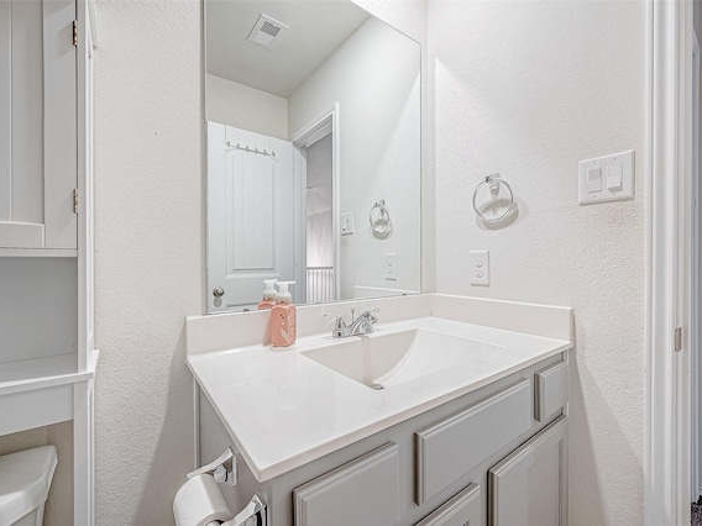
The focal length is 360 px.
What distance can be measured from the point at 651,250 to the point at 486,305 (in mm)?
494

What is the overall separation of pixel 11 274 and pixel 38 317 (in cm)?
10

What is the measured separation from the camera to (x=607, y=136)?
3.17 feet

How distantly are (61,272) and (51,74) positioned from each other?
15.5 inches

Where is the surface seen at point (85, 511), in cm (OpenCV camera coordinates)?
(-49, 46, 67)

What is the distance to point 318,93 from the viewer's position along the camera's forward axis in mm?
1233

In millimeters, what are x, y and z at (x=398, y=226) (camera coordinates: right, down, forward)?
(194, -147, 1433)

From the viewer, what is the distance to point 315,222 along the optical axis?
1229 mm

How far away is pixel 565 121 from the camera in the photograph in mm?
1050

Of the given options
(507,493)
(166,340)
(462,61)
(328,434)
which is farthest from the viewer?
(462,61)

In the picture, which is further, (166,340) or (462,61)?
(462,61)

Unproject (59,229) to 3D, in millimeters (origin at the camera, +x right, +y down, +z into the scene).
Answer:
(-495, -58, 622)

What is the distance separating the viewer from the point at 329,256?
125 cm

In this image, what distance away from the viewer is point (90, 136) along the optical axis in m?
0.79

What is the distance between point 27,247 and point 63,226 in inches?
2.3

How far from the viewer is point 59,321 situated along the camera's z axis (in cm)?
77

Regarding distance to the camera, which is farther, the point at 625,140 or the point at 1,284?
the point at 625,140

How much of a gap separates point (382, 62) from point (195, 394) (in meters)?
1.34

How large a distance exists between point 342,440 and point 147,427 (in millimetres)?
649

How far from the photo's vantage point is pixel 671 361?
2.83 feet

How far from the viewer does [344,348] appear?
1035 millimetres

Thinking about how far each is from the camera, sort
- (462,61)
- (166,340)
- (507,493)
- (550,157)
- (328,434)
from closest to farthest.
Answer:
(328,434)
(507,493)
(166,340)
(550,157)
(462,61)

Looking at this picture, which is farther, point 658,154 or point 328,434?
point 658,154
